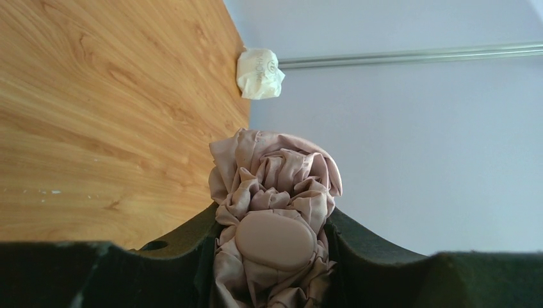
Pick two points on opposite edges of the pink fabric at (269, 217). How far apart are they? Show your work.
Real size: about 3.8 cm
Edges: (216, 217), (325, 219)
Apparent size = sqrt((325 - 216)^2 + (219 - 217)^2) = 109 px
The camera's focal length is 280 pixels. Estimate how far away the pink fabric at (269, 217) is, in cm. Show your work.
Depth = focal length * real size / apparent size = 280 * 3.8 / 109 = 9.8 cm
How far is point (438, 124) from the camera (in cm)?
81.3
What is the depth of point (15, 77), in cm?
22.4
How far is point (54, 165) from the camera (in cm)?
25.5
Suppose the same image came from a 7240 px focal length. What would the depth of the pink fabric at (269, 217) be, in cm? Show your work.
Depth = focal length * real size / apparent size = 7240 * 3.8 / 109 = 252.4 cm
